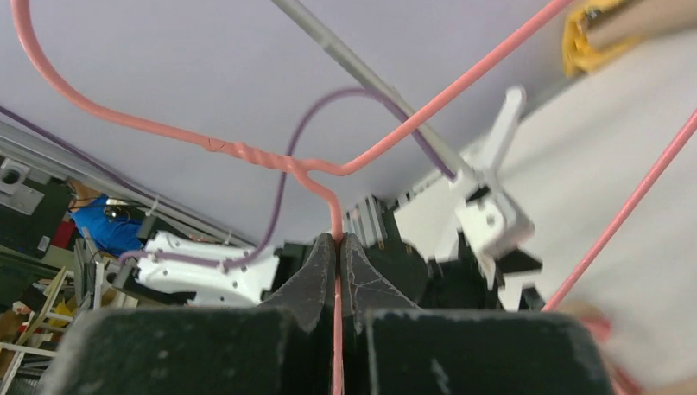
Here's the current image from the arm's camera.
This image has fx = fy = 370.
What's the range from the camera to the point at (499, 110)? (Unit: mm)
729 millimetres
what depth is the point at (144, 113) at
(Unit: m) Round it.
0.64 metres
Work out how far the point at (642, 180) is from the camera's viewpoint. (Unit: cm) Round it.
48 centimetres
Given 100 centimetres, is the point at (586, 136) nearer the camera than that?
yes
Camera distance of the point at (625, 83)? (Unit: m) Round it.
0.55 metres
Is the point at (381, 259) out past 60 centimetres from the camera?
no
